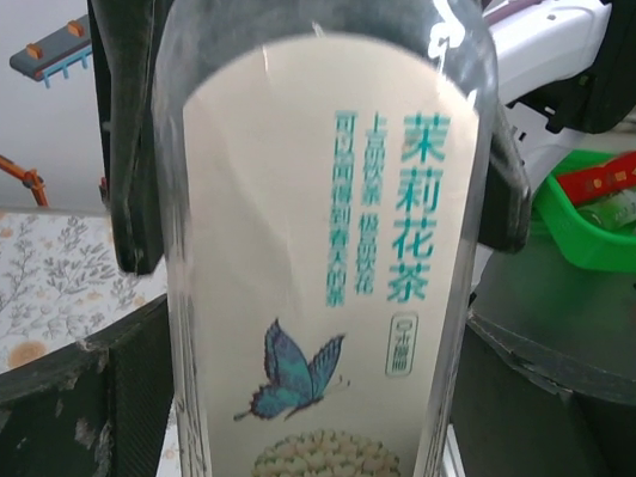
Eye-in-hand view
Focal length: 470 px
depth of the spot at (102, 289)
approximately 0.623 m
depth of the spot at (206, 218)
approximately 0.071 m
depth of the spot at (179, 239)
approximately 0.075 m
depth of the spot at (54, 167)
approximately 0.748 m
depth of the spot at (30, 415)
approximately 0.068 m
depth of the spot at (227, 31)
approximately 0.067 m
